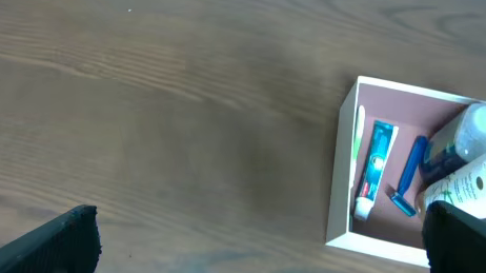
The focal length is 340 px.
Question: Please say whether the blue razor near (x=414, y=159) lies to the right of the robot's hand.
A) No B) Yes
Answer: B

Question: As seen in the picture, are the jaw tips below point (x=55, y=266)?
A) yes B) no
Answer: B

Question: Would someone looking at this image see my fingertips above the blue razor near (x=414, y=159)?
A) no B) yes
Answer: A

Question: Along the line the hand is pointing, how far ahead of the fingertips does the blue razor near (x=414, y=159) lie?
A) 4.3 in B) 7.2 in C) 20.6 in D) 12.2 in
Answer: D

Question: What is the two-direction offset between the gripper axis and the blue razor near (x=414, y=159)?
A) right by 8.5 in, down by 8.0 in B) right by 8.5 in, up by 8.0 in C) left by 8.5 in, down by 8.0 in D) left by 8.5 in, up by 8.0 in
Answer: A

